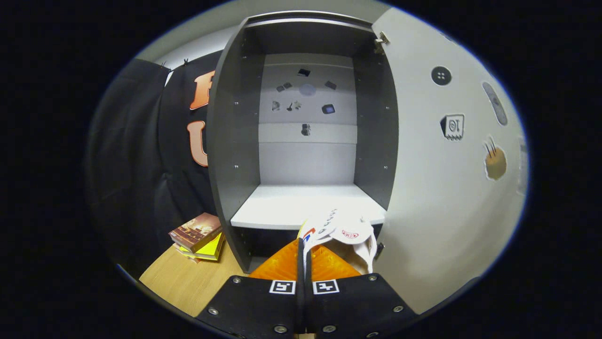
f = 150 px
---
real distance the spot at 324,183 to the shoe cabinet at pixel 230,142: 356 millimeters.
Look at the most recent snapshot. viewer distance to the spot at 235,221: 268 millimeters.
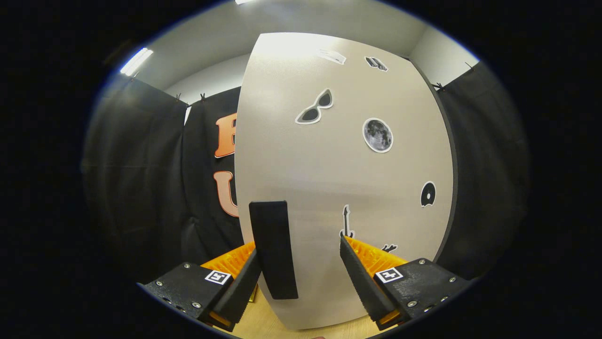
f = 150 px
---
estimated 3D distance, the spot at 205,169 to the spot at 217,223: 383 millimeters.
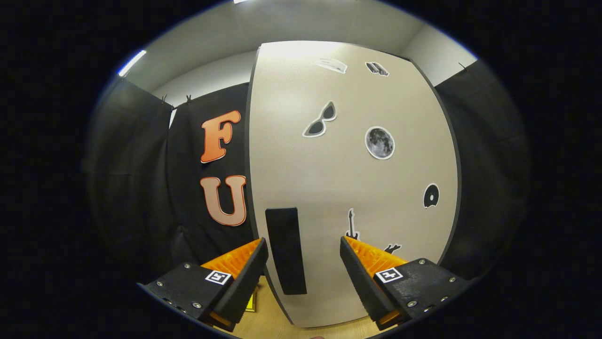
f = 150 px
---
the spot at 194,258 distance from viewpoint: 623 millimeters.
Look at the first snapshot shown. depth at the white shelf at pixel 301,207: 346 millimeters.
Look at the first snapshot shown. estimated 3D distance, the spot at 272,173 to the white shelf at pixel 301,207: 238 millimeters.
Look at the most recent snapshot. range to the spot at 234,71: 852 millimeters.
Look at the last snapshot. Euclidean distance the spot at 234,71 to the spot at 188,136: 695 millimeters.
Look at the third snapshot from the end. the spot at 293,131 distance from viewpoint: 503 millimeters.
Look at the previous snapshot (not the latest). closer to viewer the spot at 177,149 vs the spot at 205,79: The spot at 177,149.
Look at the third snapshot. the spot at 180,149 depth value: 715 millimeters.
